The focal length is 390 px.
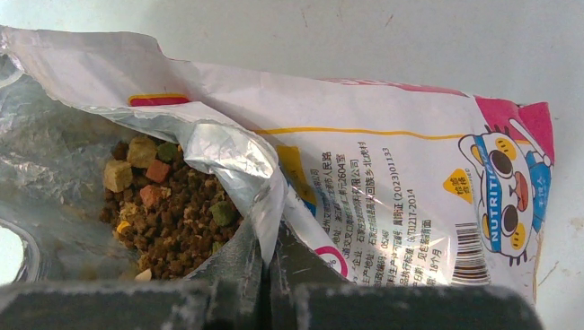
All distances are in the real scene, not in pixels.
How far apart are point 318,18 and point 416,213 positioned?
8.34 inches

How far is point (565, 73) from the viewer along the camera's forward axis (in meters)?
0.316

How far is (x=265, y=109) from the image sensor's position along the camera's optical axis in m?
0.140

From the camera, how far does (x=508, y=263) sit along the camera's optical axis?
184mm

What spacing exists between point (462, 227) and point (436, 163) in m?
0.027

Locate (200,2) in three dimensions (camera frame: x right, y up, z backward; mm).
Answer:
(-74, 132, -308)

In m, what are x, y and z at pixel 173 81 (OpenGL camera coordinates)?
(-0.043, 0.031, -0.139)

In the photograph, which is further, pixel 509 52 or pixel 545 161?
pixel 509 52

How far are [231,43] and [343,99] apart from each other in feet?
0.606

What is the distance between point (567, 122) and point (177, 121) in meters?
0.322

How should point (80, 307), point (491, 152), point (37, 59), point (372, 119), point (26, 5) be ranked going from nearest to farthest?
1. point (80, 307)
2. point (37, 59)
3. point (372, 119)
4. point (491, 152)
5. point (26, 5)

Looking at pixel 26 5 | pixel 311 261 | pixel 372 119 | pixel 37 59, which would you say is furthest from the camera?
pixel 26 5

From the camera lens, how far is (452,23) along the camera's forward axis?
31.3cm

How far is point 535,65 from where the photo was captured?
31.6cm

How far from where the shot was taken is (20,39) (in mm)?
130

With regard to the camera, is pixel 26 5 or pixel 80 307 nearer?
pixel 80 307

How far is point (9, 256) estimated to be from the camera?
1.033ft

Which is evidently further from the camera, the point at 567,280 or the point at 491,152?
the point at 567,280

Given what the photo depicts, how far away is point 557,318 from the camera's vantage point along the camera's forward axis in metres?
0.325

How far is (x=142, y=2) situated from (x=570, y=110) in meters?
0.354

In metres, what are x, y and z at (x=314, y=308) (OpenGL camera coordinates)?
(0.002, -0.012, -0.033)

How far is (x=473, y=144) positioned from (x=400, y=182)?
2.21 inches

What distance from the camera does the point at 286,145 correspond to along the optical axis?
5.54 inches
